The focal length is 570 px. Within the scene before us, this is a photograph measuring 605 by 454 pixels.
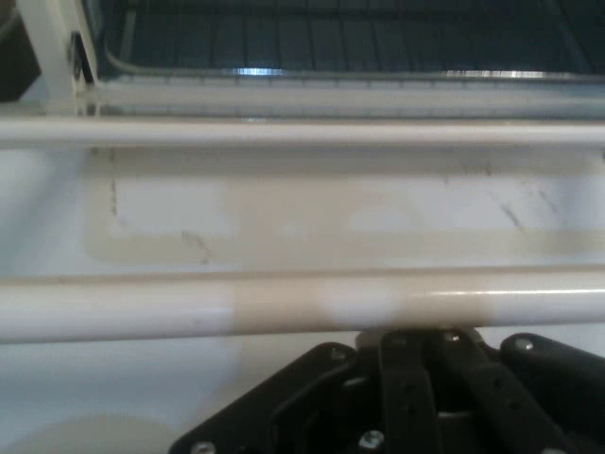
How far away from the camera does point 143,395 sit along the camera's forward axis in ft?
1.021

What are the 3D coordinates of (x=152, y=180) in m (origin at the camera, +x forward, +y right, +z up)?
(0.396, -0.104, 0.032)

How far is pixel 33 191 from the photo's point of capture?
0.382m

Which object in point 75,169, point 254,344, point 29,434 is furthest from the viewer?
point 75,169

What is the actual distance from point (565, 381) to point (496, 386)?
26 millimetres

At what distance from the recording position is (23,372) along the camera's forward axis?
312 millimetres

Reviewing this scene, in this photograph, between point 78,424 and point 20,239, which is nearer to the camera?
point 78,424

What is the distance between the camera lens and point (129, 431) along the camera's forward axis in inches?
11.82

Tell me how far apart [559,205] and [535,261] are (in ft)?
0.186

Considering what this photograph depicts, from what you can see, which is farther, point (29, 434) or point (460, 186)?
point (460, 186)

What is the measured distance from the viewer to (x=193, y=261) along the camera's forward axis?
1.188 feet

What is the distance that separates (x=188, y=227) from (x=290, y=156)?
0.312ft

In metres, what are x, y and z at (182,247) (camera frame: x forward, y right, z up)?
(0.367, -0.077, -0.014)

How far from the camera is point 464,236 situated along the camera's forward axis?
392mm

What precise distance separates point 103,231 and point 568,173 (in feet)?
1.102

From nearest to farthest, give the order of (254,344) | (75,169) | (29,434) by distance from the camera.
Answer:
(29,434)
(254,344)
(75,169)

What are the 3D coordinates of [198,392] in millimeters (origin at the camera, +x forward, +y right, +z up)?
(315, -58, -91)

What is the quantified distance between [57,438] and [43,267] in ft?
0.345

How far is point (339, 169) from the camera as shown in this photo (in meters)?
0.418

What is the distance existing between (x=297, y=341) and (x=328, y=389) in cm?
21.9

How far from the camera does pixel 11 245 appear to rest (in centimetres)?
35.7

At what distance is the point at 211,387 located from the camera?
12.47 inches

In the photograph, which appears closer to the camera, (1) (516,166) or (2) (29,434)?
(2) (29,434)
